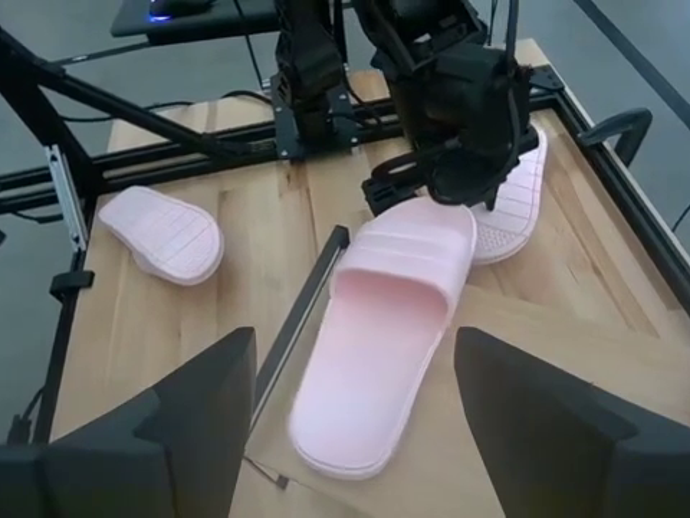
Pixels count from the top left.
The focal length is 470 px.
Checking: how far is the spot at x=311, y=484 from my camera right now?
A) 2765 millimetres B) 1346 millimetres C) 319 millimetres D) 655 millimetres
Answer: C) 319 millimetres
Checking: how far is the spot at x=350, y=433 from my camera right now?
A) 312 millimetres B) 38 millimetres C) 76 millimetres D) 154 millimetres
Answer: A) 312 millimetres
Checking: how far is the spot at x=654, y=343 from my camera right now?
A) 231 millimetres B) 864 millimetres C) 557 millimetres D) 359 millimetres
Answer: D) 359 millimetres
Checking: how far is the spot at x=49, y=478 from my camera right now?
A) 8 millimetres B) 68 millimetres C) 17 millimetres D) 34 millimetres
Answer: D) 34 millimetres
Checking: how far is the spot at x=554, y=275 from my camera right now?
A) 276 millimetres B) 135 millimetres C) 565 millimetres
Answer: C) 565 millimetres
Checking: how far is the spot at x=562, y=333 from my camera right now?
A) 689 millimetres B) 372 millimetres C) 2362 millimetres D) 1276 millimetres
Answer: B) 372 millimetres
